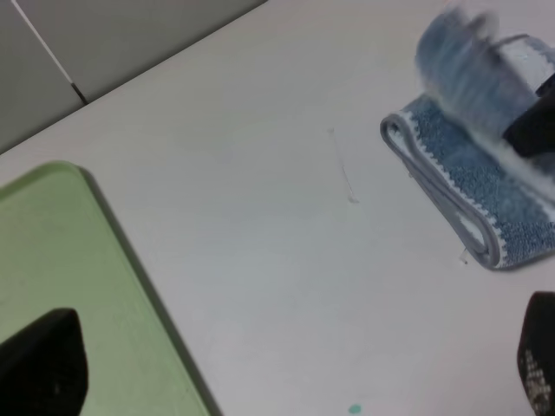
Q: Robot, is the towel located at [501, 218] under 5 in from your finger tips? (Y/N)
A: N
